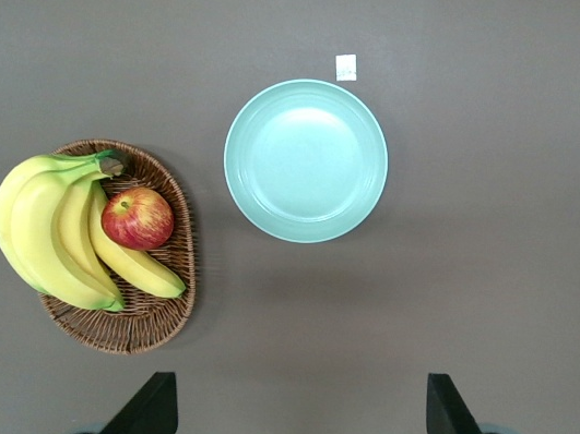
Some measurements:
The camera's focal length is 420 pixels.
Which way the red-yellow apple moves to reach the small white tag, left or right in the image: right.
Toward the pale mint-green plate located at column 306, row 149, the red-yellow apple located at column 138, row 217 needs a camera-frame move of 7.3 inches to the right, 3.3 inches up and 2.1 inches forward.
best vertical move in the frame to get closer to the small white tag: up
